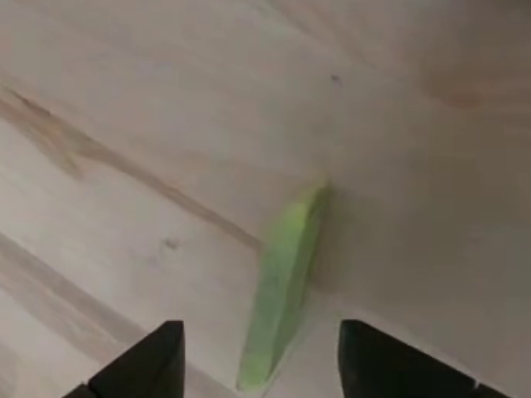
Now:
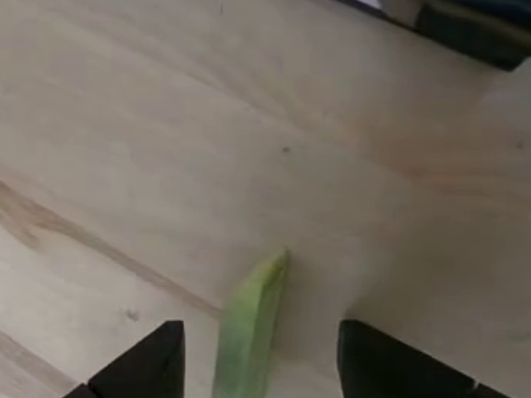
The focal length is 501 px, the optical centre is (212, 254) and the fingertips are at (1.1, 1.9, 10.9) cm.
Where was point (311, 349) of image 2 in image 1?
[347, 282]
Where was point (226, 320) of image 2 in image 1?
[265, 250]
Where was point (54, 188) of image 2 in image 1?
[99, 117]
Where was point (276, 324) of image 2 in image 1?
[314, 256]
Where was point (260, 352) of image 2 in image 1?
[297, 283]
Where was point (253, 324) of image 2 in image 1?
[292, 255]
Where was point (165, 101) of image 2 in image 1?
[214, 27]
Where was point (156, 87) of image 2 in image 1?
[205, 12]
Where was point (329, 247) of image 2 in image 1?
[371, 178]
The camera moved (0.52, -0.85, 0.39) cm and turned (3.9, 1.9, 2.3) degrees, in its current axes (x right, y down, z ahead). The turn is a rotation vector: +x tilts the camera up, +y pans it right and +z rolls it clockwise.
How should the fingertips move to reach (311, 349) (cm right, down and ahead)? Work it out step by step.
Match in image 1: (347, 282)
Lens distortion: small
Without the rotation = (347, 282) rotated by (-3.9, -1.9, -2.3) degrees = (332, 311)
Disparity in y = 311 - 349 = -38 px
Pixels from centre = 311 - 254 = 57 px
Depth = (focal length · move down - pixels from centre · move ahead) / disparity = (501 · (-0.85) - 57 · 0.39) / (-38) = (-425.85 - 22.23) / (-38) = -448.08 / (-38) = 11.8 cm
Right of the camera = (x - centre x) · depth / focal length = (311 - 212) · 11.8 / 501 = 2.3 cm
Down from the camera = (y - centre y) · depth / focal length = (349 - 254) · 11.8 / 501 = 2.2 cm
From the fingertips = (right, down, depth) - fingertips = (2.3, 2.2, 11.8) - (1.1, 1.9, 10.9) = (1.2, 0.3, 0.9) cm
Between the fingers? maybe
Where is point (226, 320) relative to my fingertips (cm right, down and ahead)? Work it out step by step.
Match in image 1: (265, 250)
Lens distortion: small
Without the rotation = (265, 250) rotated by (-3.9, -1.9, -2.3) degrees = (249, 282)
Disparity in y = 282 - 320 = -38 px
Pixels from centre = 282 - 254 = 28 px
Depth = (focal length · move down - pixels from centre · move ahead) / disparity = (501 · (-0.85) - 28 · 0.39) / (-38) = (-425.85 - 10.92) / (-38) = -436.77 / (-38) = 11.5 cm
Right of the camera = (x - centre x) · depth / focal length = (226 - 212) · 11.5 / 501 = 0.3 cm
Down from the camera = (y - centre y) · depth / focal length = (320 - 254) · 11.5 / 501 = 1.5 cm
From the fingertips = (right, down, depth) - fingertips = (0.3, 1.5, 11.5) - (1.1, 1.9, 10.9) = (-0.8, -0.4, 0.6) cm
Between the fingers? maybe
